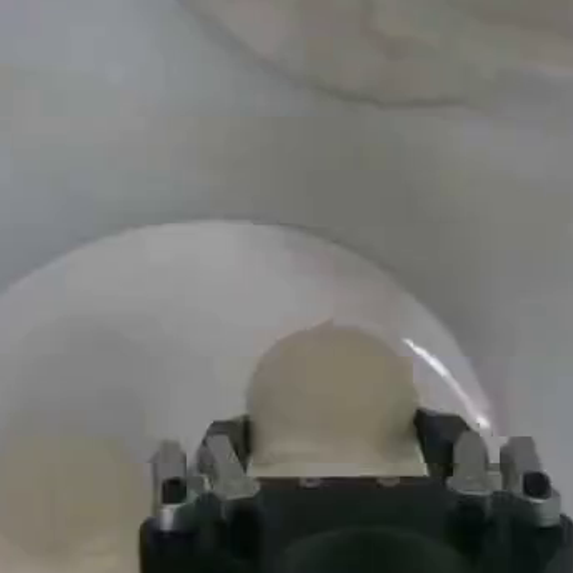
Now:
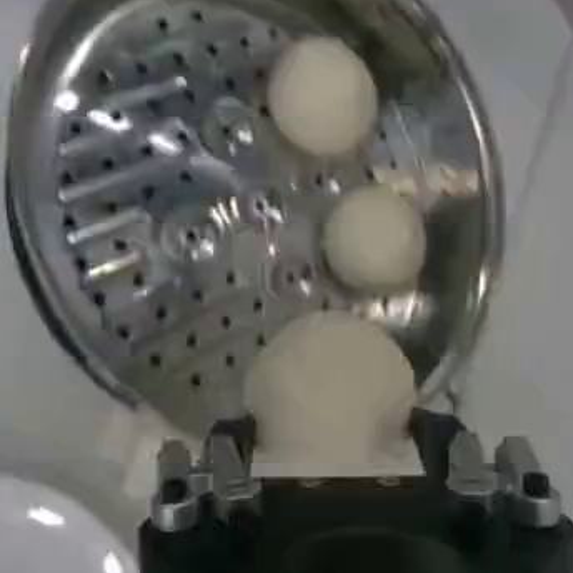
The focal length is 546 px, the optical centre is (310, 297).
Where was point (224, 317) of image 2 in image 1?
out of view
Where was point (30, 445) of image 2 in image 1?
[242, 202]
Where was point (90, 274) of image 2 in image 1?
out of view
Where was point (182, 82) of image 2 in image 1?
out of view
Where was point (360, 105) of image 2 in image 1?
out of view
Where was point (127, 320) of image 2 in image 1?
out of view
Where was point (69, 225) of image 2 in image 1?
out of view
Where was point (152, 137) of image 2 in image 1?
out of view
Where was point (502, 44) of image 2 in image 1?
out of view
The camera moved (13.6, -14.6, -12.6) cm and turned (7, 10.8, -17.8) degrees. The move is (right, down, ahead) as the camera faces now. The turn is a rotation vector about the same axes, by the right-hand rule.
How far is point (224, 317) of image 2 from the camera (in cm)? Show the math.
In image 1: out of view, so can't triangulate
Estimated depth ≈ 34.3 cm
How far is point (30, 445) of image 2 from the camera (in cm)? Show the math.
In image 1: (242, 202)
Lens distortion: small
Corrected for the turn = (242, 202) rotated by (-7, -10.8, 17.8) degrees = (161, 234)
Shift in y = 234 - 445 = -211 px
Pixels from centre = 234 - 297 = -63 px
Depth = (focal length × move down - pixels from centre × move ahead) / shift = (546 × (-14.6) - (-63) × (-12.6)) / (-211) = (-7971.6 - 793.8) / (-211) = -8765.4 / (-211) = 41.5 cm
